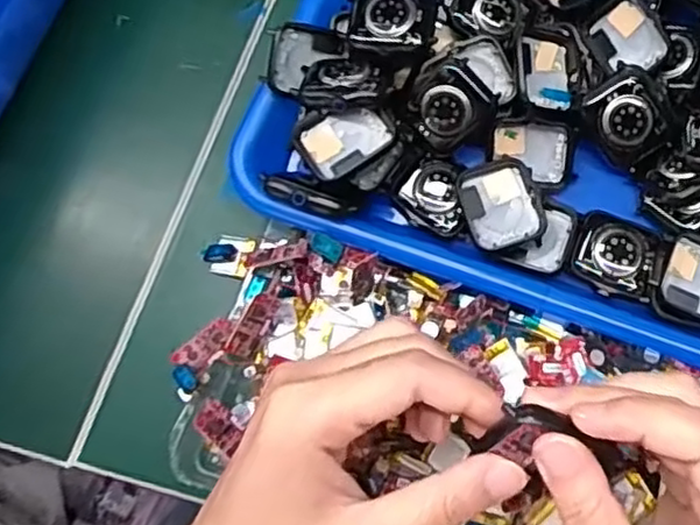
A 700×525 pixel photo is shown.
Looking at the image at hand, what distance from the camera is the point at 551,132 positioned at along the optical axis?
0.341 metres

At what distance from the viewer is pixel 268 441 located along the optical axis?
24.9 cm

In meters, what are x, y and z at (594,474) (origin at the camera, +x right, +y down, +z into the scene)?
(0.078, 0.066, 0.232)

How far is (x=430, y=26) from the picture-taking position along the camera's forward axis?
337 millimetres

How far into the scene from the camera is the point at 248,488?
0.252m

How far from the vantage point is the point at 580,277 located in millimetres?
335

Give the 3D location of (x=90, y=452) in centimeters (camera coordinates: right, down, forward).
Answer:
(-11.7, 8.7, 40.4)

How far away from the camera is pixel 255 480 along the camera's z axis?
0.250 metres

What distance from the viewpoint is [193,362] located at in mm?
372

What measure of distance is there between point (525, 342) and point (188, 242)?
7.21 inches

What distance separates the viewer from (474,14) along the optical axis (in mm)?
343

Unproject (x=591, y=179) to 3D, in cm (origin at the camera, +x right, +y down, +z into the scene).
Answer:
(12.4, -4.1, 35.9)

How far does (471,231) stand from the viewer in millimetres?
343

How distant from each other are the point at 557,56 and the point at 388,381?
0.192 m

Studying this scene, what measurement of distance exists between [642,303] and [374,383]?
0.151 m
